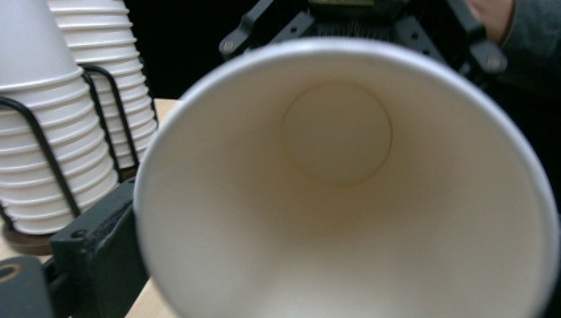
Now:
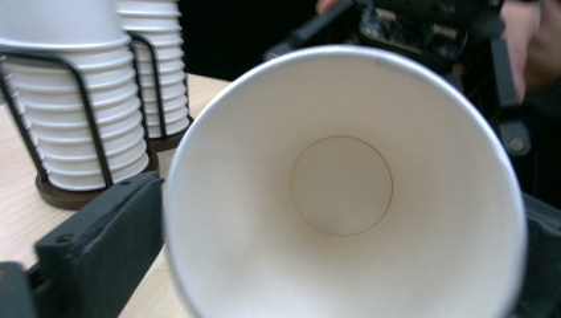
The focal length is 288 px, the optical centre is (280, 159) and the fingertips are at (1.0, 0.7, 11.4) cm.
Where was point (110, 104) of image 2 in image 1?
[70, 138]
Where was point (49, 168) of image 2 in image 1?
[15, 215]
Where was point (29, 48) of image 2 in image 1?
out of view
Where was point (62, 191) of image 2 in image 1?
[30, 236]
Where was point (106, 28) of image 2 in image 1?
[55, 62]
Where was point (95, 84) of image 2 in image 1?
[51, 120]
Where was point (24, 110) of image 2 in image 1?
out of view
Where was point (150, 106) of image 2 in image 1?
[117, 136]
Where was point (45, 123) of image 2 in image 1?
[1, 169]
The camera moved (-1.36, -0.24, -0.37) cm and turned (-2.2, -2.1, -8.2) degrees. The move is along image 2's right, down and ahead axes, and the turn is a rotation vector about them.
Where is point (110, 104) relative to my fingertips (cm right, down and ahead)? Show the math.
In image 1: (70, 138)
Lens distortion: small
Corrected for the turn = (70, 138) rotated by (2.2, 2.1, 8.2) degrees = (90, 99)
Parallax in x = 90 - 110 = -20 px
Pixels from centre = 90 - 280 = -190 px
Depth = (focal length × move right - pixels from centre × move ahead) / parallax = (288 × (-1.36) - (-190) × (-0.37)) / (-20) = (-391.68 - 70.3) / (-20) = -461.98 / (-20) = 23.1 cm
Right of the camera ≈ -13.8 cm
Down from the camera ≈ -4.5 cm
From the fingertips = (right, down, depth) - fingertips = (-13.8, -4.5, 23.1) - (1.0, 0.7, 11.4) = (-14.8, -5.2, 11.7) cm
If I closed now, would that point be between the fingertips? no
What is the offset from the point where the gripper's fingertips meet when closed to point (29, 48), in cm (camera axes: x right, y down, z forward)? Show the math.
In image 1: out of view, so can't triangulate
Depth by eye ≈ 19.2 cm
Right of the camera ≈ -16.9 cm
Down from the camera ≈ -7.5 cm
From the fingertips = (right, down, depth) - fingertips = (-16.9, -7.5, 19.2) - (1.0, 0.7, 11.4) = (-17.9, -8.2, 7.8) cm
If I closed now, would that point be between the fingertips? no
